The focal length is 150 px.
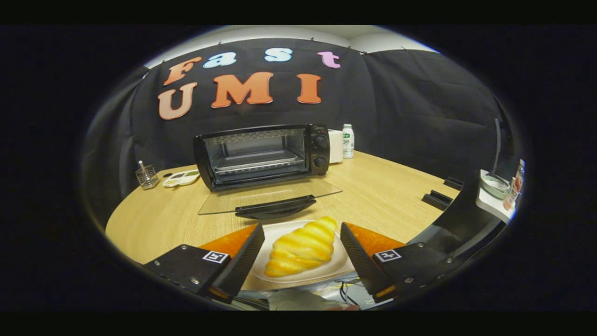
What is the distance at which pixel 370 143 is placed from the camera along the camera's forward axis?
3.559 feet

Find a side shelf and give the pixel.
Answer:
(489,199)

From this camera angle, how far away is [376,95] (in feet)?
3.04

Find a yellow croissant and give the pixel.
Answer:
(302,247)

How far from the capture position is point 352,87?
0.86 m

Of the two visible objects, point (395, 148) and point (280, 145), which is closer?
point (280, 145)

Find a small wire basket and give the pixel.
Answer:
(147,176)

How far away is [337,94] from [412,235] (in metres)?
0.99

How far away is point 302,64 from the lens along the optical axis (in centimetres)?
70.9

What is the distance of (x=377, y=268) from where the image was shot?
60 mm

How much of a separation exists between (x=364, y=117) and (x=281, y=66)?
2.329ft

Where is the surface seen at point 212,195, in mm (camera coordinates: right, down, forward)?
(-234, 74, 336)

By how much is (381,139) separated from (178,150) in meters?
1.42

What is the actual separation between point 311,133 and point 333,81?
0.74 meters

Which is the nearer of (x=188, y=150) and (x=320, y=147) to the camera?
(x=320, y=147)

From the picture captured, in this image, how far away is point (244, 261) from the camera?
83 mm

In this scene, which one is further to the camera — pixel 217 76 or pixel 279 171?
pixel 217 76

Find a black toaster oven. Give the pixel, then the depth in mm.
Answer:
(263,153), 508 mm

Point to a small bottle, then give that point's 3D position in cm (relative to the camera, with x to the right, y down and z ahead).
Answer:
[348, 140], at (19.2, -14.5, 59.9)

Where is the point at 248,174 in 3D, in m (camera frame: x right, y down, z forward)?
(-0.145, 0.012, 0.381)

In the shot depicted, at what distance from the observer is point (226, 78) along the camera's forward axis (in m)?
0.61

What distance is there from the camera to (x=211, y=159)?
0.34 m

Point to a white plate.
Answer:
(343, 265)
